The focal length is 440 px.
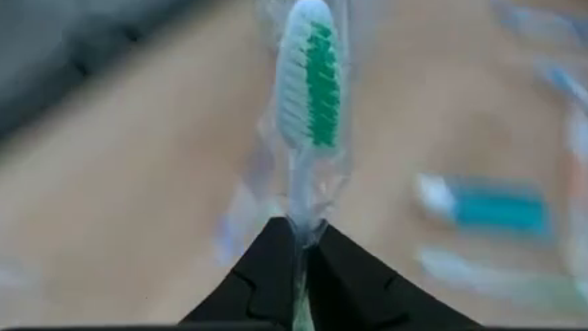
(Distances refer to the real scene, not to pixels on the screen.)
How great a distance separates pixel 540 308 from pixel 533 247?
4.8 cm

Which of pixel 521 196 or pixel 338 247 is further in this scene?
pixel 521 196

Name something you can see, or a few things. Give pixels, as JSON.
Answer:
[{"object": "green toothbrush", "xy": [311, 74]}]

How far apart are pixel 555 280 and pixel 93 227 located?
0.35 meters

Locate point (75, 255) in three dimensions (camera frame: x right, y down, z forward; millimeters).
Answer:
(-166, 68, 316)

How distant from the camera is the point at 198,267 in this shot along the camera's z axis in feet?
1.04

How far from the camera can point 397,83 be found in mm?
445

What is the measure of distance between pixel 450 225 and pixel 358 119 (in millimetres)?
126

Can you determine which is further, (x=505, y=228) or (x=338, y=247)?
(x=505, y=228)

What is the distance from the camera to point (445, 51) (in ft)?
1.56

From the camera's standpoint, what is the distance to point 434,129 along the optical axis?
0.41m

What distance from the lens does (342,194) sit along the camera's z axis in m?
0.36

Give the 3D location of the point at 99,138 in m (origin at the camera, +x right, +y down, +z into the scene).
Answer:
(-0.179, -0.025, 0.384)

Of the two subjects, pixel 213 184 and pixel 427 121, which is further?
pixel 427 121

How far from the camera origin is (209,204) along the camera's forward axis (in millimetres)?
349

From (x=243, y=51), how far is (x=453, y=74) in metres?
0.22

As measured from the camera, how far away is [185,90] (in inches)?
16.76

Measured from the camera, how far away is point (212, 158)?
0.38 metres
